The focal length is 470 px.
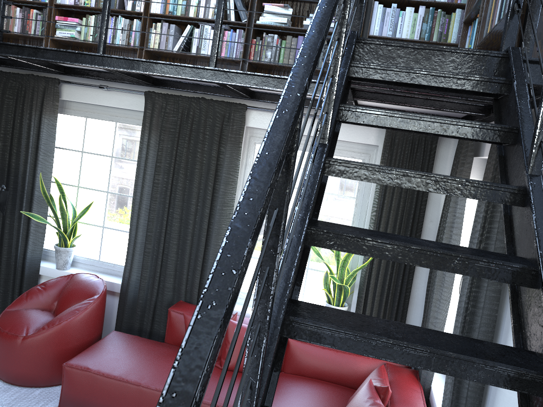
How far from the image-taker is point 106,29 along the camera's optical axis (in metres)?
3.29

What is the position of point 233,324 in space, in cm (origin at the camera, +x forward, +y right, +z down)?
(356, -29, 106)

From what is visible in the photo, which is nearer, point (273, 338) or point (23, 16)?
point (273, 338)

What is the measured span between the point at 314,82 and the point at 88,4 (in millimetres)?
2284

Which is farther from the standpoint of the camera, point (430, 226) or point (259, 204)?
point (430, 226)

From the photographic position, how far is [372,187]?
3.86 meters

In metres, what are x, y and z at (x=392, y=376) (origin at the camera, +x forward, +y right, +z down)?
(3.29, 0.85, 1.34)

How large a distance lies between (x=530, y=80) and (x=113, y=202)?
390cm

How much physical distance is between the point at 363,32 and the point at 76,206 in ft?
10.2

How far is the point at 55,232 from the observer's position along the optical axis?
4660 millimetres

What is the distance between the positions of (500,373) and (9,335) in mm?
3624

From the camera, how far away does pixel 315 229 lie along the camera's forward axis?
1.18 meters

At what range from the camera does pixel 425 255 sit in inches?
44.9

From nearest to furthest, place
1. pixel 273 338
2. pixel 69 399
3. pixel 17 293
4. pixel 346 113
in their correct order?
pixel 273 338 → pixel 346 113 → pixel 69 399 → pixel 17 293

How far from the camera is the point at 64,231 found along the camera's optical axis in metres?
4.42

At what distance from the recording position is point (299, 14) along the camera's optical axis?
12.8 feet

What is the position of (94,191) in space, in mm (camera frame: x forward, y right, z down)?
(4547, -1711, 67)

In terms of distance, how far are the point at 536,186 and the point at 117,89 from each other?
12.3 ft

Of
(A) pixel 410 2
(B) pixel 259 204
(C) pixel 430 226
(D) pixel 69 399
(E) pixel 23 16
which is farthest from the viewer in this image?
(E) pixel 23 16

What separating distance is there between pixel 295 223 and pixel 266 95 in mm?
3010

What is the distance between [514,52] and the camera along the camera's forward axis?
1.60 m

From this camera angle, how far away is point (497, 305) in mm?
2139

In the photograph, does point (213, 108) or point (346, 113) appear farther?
point (213, 108)
